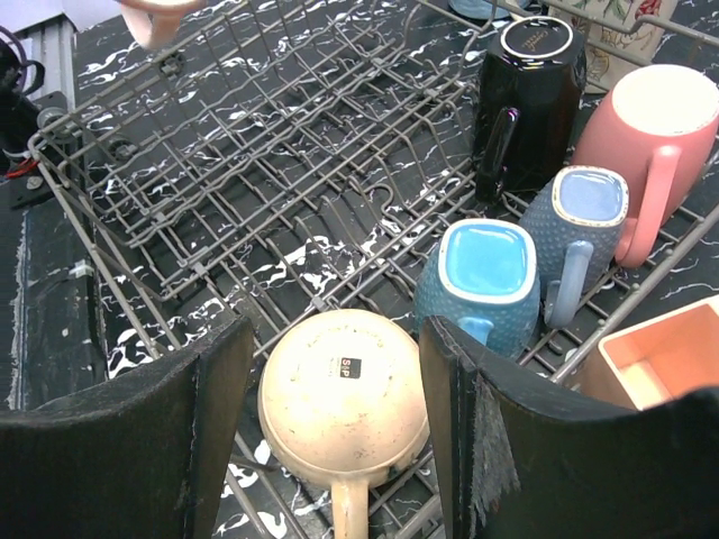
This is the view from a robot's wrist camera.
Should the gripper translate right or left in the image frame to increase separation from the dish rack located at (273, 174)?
right
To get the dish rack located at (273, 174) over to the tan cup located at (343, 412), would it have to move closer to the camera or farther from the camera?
closer
